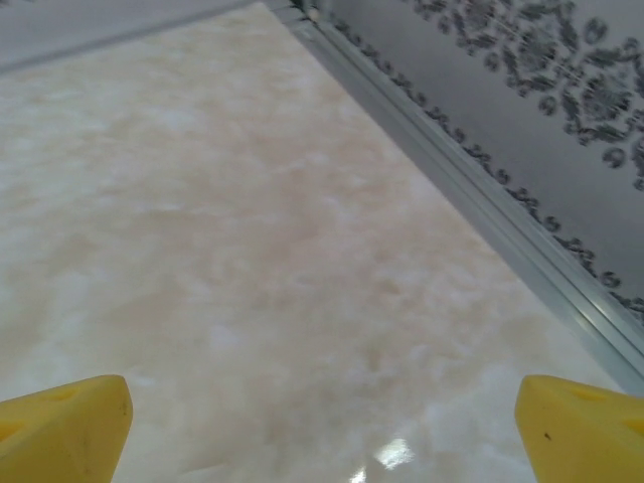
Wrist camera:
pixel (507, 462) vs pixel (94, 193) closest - pixel (507, 462)
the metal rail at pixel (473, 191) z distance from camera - 30.8 centimetres
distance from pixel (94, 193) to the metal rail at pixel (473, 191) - 28.3 centimetres
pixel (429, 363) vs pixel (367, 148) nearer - pixel (429, 363)
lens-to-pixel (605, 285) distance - 28.2 centimetres
